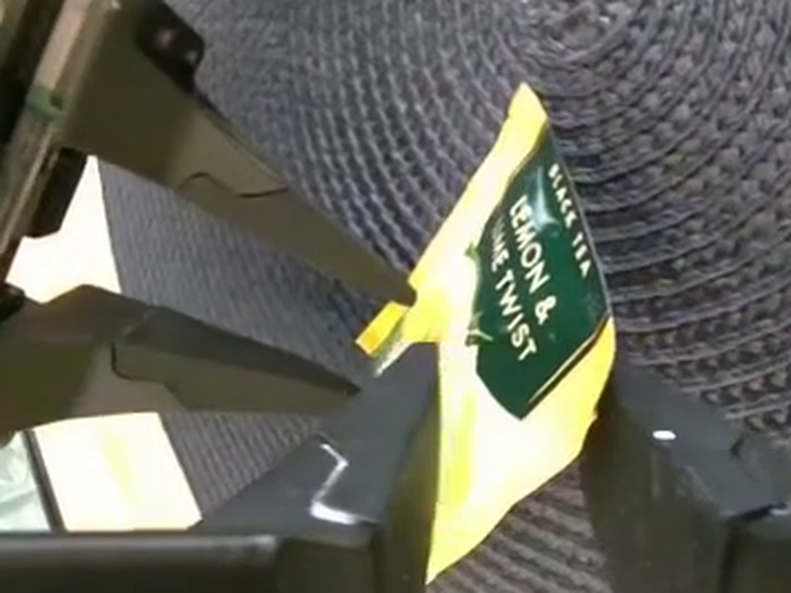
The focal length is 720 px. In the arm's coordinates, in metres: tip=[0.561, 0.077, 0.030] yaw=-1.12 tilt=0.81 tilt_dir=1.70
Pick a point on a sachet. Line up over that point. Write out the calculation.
Sachet: pixel (521, 307)
Spot straight below the gripper: (517, 380)
Error right in the picture ≈ 0.001 m
Error up in the picture ≈ 0.012 m
Picture right, in the arm's axes = (cos(yaw), sin(yaw)) = (cos(-1.12), sin(-1.12)) = (0.436, -0.900)
Picture up, in the arm's axes = (-sin(yaw), cos(yaw)) = (0.900, 0.436)
Move = error right * picture right + error up * picture up = 0.001 * (0.436, -0.900) + 0.012 * (0.900, 0.436) = (0.011, 0.004) m
Goal = tip + move = (0.561, 0.077) + (0.011, 0.004) = (0.572, 0.081) m
Length of the move = sqrt(0.011^2 + 0.004^2) = 0.012 m
Already lined up (within 0.02 m)? 0.012 < 0.02, so yes
